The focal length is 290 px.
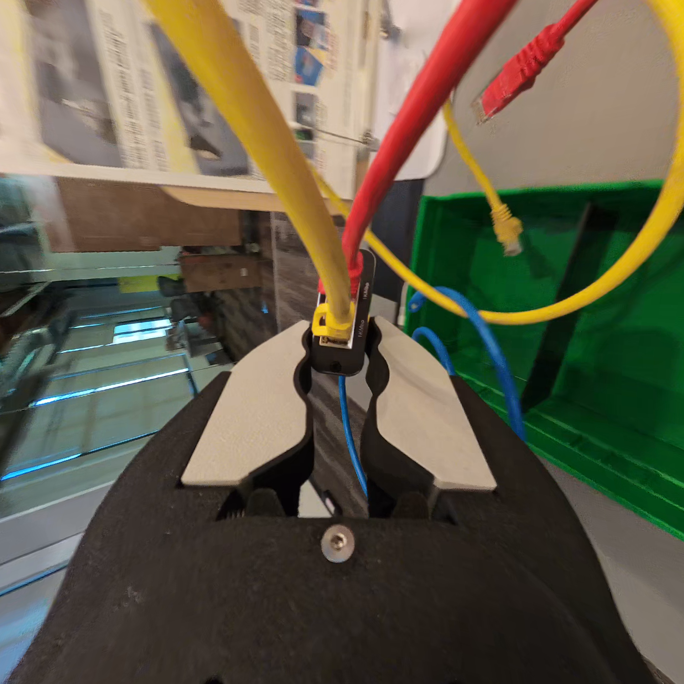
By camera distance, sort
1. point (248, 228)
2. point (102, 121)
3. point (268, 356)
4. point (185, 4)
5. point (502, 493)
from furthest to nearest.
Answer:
point (248, 228), point (102, 121), point (268, 356), point (502, 493), point (185, 4)

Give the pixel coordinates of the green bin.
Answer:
(610, 370)

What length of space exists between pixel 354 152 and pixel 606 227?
0.251 m

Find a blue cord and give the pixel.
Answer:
(347, 427)

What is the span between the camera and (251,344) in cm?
421.7

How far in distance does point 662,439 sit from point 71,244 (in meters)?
3.192

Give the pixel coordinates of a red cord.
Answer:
(407, 122)

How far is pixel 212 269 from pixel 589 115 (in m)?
3.175

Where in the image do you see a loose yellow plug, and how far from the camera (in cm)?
(509,231), 25.6 cm

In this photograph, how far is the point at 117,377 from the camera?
4.886m

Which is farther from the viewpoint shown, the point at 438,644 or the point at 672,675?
the point at 672,675

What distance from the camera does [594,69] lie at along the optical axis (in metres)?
0.254

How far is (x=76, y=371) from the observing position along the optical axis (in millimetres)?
4932

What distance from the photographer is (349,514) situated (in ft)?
8.295

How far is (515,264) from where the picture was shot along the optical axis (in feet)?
1.101

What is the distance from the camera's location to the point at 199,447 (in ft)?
0.227

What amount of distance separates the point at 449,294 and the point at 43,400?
6014mm

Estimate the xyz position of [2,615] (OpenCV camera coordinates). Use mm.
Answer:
(-2415, 1944, 2040)

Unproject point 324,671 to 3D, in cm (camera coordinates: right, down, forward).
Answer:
(-0.2, 4.3, 3.7)

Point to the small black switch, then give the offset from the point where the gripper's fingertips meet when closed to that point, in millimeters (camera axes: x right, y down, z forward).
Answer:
(340, 361), offset (1, 16, -35)

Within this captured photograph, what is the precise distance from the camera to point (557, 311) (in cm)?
14.0

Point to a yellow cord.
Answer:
[255,129]

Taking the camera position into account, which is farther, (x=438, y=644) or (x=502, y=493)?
(x=502, y=493)
